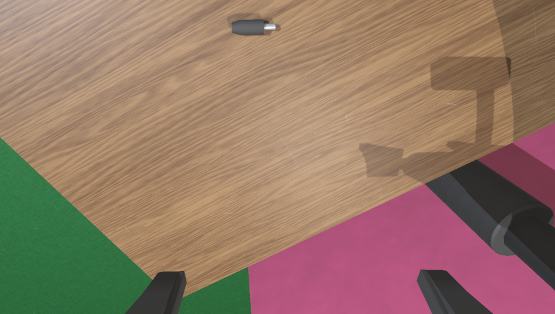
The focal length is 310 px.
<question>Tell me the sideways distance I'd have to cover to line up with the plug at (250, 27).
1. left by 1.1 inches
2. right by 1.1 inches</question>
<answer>1</answer>
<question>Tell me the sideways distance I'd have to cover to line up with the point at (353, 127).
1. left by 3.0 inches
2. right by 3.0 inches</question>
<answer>2</answer>
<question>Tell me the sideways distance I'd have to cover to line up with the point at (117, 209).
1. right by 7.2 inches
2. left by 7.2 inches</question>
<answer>2</answer>
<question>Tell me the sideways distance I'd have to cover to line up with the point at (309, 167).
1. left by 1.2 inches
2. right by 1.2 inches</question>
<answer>2</answer>
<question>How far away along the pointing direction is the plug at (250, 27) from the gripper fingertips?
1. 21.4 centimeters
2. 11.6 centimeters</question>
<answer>1</answer>
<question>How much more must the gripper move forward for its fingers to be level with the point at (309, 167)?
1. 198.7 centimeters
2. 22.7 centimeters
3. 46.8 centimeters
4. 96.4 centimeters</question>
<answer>2</answer>
